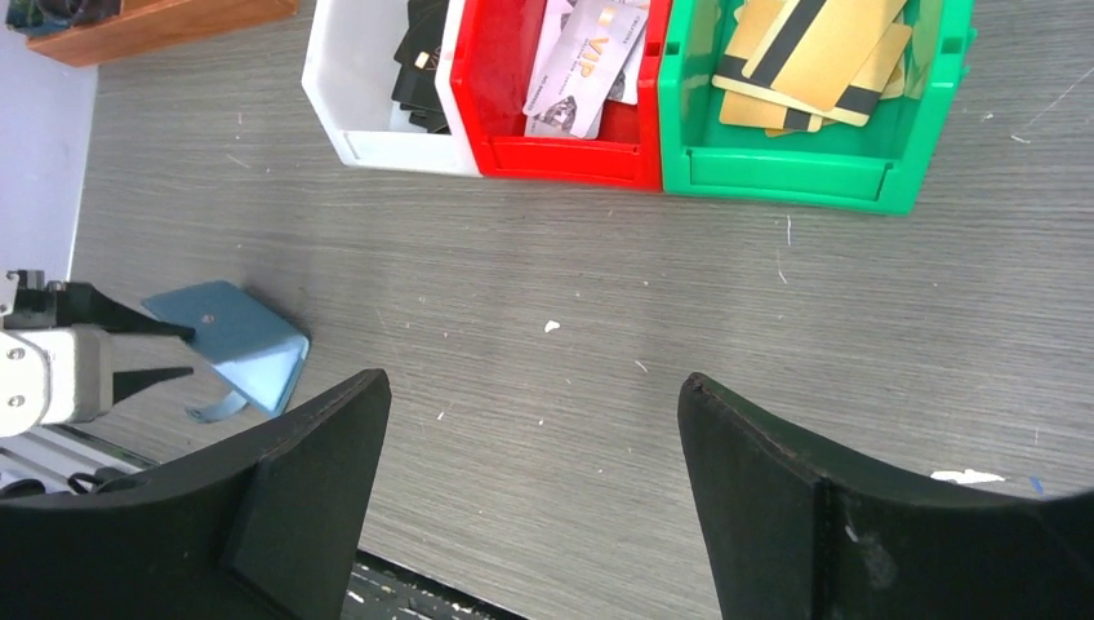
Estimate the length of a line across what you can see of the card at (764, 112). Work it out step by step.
Physical size ≈ 5.2 cm
Edges: (723, 107), (821, 121)
Apparent size = √((821 - 723)² + (121 - 107)²) = 99 px
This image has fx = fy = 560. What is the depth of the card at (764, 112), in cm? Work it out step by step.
Depth = focal length · physical size / apparent size = 560 · 5.2 / 99 = 29.4 cm
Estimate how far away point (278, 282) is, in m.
0.475
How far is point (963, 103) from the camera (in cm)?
27.9
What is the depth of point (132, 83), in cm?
58.4
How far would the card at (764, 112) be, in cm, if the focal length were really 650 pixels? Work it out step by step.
Depth = focal length · physical size / apparent size = 650 · 5.2 / 99 = 34.1 cm
